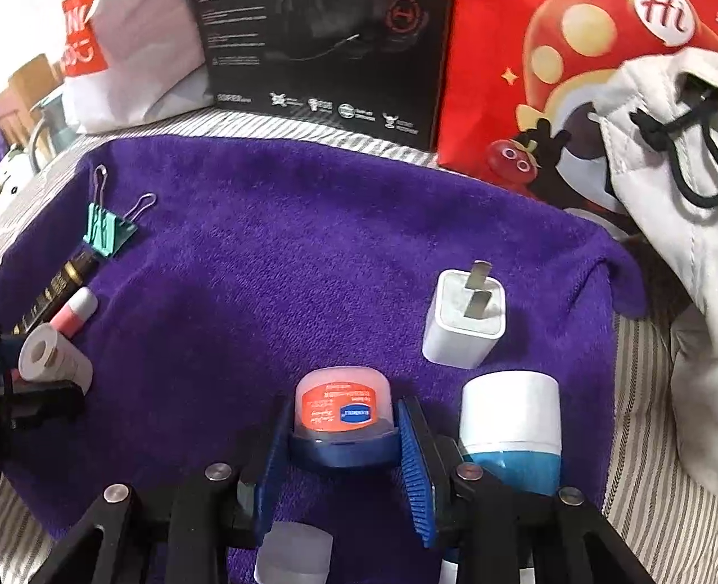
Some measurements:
Quick one: depth of point (130, 64)? Report lengths in cm. Roughly is fine. Number only.
Answer:
20
How much extra depth does point (379, 85) have over point (201, 285)? Report lengths in cm. Roughly is fine. Number only.
Answer:
5
Please identify which of point (322, 293) and point (222, 111) is nearest the camera.
Answer:
point (322, 293)
How far off is point (596, 453) from whoever took this picture? Report lengths in cm. Roughly is fine. Number only.
Answer:
8
Using depth, how far is point (379, 85) from point (130, 64)? Report lengths in cm. Roughly is fine. Number only.
Answer:
22
